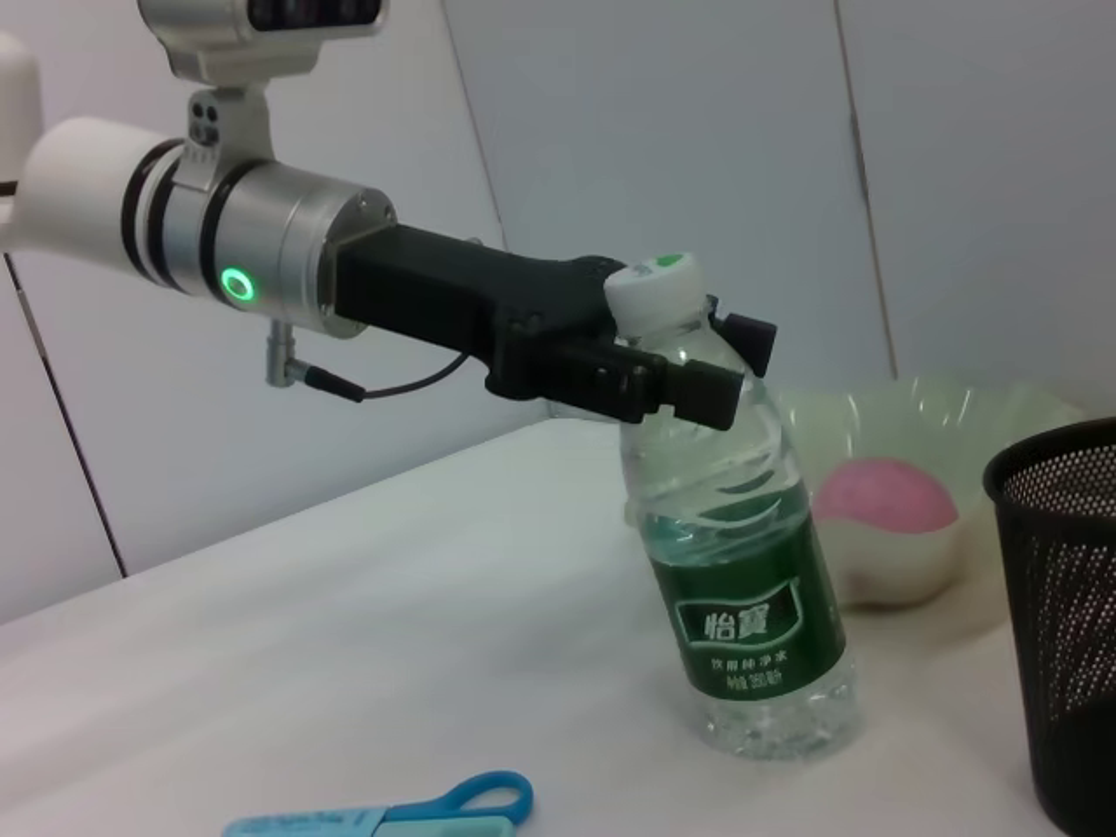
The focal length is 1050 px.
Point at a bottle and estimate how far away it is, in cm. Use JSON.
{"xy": [719, 501], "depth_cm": 34.7}
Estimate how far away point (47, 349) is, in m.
0.774
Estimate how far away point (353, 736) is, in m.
0.462
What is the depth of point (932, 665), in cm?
41.2
